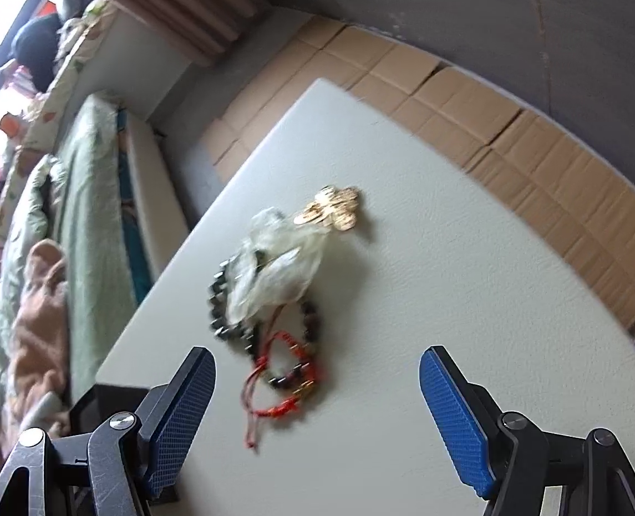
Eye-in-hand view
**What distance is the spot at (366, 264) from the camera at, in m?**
0.188

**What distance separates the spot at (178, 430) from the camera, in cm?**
7.8

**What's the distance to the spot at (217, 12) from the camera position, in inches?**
45.5

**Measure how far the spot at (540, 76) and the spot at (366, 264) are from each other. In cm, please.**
56.4

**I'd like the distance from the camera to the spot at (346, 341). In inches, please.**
7.2

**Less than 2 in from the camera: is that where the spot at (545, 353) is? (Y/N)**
N.

